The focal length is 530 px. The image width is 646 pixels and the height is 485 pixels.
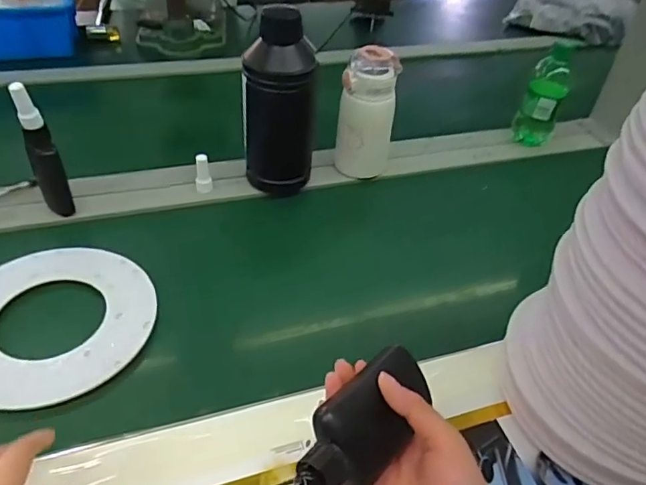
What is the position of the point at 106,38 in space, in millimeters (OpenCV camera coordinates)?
(-418, -392, 1027)

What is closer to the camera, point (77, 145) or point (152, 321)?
point (152, 321)

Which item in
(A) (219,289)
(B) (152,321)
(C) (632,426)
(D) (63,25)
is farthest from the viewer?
(D) (63,25)

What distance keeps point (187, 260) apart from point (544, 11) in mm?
1078

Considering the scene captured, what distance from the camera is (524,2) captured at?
1.281 metres

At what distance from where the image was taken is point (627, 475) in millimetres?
395

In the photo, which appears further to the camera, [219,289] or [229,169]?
[229,169]

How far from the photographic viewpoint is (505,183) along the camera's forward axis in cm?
69.7

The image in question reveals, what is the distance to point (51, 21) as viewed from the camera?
3.102ft

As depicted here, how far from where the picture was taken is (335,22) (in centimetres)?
125.0

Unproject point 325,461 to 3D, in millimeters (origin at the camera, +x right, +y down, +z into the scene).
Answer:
(1, 123, 300)

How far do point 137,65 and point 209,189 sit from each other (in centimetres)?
42.7

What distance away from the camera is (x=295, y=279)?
1.983 ft

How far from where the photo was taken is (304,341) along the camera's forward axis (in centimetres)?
55.7

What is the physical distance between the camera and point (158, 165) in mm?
1194

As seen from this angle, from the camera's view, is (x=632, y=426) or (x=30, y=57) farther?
(x=30, y=57)

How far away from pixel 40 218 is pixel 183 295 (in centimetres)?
23.1

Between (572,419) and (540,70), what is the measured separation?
1.854 feet

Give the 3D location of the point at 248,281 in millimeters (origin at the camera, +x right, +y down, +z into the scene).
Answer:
(-83, 43, 590)

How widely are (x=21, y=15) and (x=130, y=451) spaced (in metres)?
0.826

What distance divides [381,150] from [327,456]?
0.506 metres

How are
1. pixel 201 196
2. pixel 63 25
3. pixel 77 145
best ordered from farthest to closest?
1. pixel 77 145
2. pixel 63 25
3. pixel 201 196

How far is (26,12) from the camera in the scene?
920 millimetres
